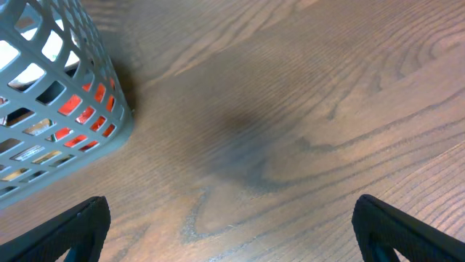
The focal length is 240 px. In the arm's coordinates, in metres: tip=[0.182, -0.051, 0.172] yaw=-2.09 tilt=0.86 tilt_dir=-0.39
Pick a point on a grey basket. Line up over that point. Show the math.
Grey basket: pixel (67, 118)
Going straight down, the gripper lands at: (255, 229)
Gap right in the image ≈ -0.167 m
Gap up in the image ≈ 0.090 m
Image right, in the arm's axes = (cos(yaw), sin(yaw)) = (cos(-2.09), sin(-2.09)) = (-0.496, -0.868)
Image up, in the arm's axes = (-sin(yaw), cos(yaw)) = (0.868, -0.496)
Move = gap right * image right + gap up * image up = -0.167 * (-0.496, -0.868) + 0.090 * (0.868, -0.496) = (0.161, 0.100) m
New position = tip + move = (0.182, -0.051) + (0.161, 0.100) = (0.343, 0.049) m
Distance to move = sqrt(0.161^2 + 0.100^2) = 0.190 m
Lined up before the move (within 0.02 m)? 0.190 >= 0.02, so no
